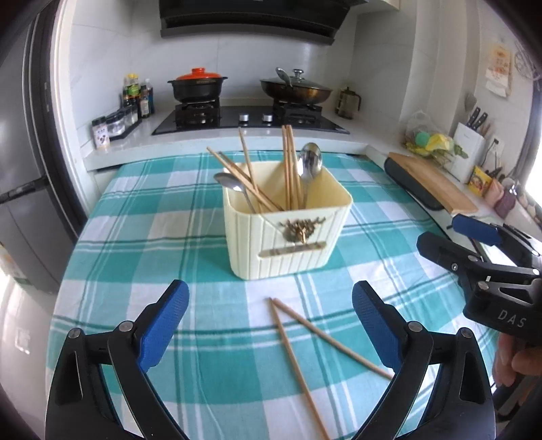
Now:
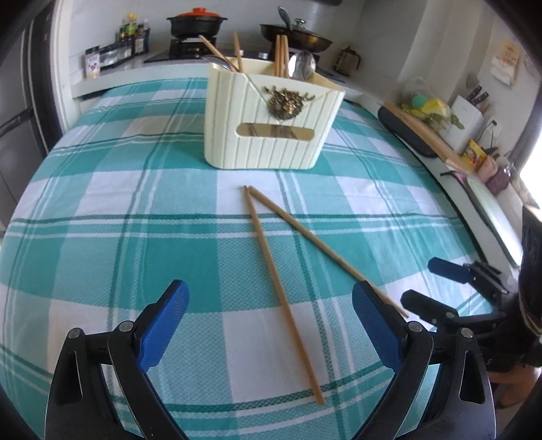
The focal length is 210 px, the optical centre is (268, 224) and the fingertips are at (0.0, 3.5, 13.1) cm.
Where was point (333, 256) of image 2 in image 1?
[344, 350]
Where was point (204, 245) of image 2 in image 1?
[244, 355]
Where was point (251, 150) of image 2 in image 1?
[272, 265]
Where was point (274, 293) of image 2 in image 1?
[298, 385]
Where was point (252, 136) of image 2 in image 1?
[272, 256]
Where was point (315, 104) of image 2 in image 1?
[325, 224]
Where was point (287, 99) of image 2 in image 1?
[300, 227]
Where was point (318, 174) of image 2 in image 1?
[332, 269]
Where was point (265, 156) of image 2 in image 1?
[284, 266]
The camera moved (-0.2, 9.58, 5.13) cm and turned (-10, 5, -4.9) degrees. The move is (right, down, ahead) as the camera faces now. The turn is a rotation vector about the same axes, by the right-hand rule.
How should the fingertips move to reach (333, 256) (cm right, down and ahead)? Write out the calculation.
Match in image 1: (344, 350)
Lens distortion: too large to triangulate
Estimated depth: about 20.7 cm
Right of the camera: about 6.6 cm
Down from the camera: about 3.3 cm
From the fingertips = (right, down, depth) - fingertips = (6.6, 3.3, 20.7) - (0.0, 3.5, 13.1) = (6.6, -0.2, 7.6) cm
Between the fingers? no
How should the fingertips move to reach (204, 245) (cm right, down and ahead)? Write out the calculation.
Match in image 1: (244, 355)
Lens distortion: too large to triangulate
Estimated depth: about 18.7 cm
Right of the camera: about -5.9 cm
Down from the camera: about 2.0 cm
From the fingertips = (right, down, depth) - fingertips = (-5.9, 2.0, 18.7) - (0.0, 3.5, 13.1) = (-5.9, -1.5, 5.6) cm
Between the fingers? no
